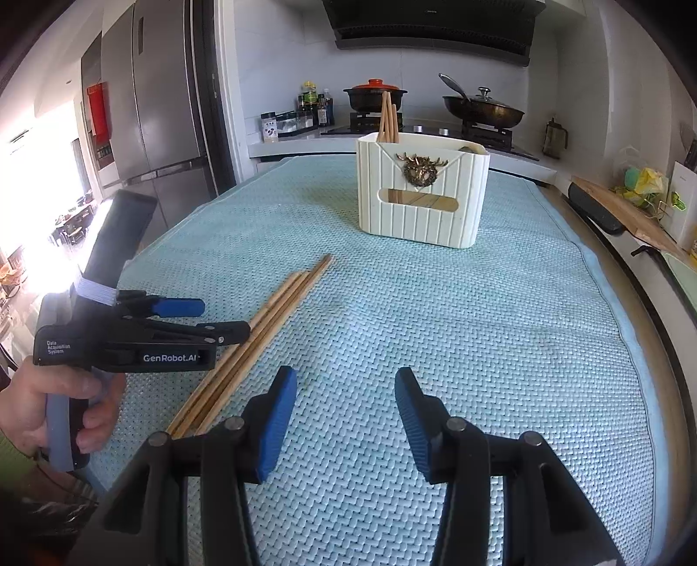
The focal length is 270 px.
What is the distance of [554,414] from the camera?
146 millimetres

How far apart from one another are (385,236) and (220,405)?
28.2 cm

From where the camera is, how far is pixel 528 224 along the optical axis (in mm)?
383

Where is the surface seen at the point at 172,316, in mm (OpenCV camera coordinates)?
(-167, 15, 222)

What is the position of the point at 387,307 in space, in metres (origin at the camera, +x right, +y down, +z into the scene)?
(0.041, 0.006, 0.248)

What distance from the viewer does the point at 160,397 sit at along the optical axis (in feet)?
0.58

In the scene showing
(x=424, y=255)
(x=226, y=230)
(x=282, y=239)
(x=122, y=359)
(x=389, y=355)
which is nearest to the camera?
(x=122, y=359)

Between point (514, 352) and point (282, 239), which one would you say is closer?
point (514, 352)

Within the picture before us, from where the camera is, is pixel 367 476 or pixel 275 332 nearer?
pixel 367 476

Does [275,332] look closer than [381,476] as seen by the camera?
No

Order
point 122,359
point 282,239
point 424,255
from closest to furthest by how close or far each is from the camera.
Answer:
point 122,359
point 424,255
point 282,239

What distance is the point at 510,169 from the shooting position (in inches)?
23.42

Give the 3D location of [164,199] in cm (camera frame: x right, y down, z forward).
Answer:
(-88.4, -50.0, 102.7)

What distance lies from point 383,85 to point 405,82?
1.000 ft

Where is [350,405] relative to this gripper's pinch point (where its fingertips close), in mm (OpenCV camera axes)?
(3, 35, 46)

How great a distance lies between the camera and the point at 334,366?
0.20 m

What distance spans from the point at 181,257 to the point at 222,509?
395 mm

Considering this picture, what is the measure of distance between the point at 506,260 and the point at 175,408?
0.39 metres

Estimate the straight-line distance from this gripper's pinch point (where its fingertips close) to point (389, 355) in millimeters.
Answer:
85

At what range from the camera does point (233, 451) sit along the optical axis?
2.51 inches

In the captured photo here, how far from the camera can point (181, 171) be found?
2.912 ft

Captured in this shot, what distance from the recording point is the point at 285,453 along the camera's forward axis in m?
0.15

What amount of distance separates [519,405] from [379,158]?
28.4 centimetres

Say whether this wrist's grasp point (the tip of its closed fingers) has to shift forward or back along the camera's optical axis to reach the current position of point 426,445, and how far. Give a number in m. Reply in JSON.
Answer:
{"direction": "back", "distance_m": 0.059}

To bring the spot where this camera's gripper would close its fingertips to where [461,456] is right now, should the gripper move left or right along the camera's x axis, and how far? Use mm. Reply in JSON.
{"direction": "right", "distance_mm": 31}

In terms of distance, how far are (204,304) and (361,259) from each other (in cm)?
17.9

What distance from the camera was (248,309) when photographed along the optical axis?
0.834 ft
